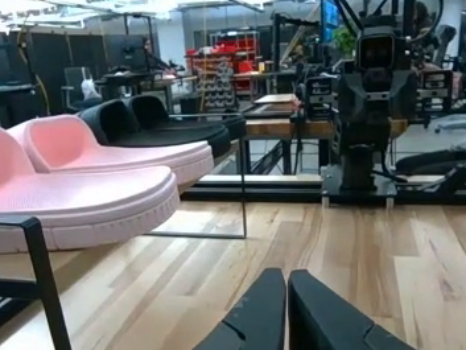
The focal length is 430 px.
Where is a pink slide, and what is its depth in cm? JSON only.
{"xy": [57, 140], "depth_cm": 36.2}
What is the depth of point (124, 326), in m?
0.442
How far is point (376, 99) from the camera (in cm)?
58.3
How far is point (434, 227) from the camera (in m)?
0.635
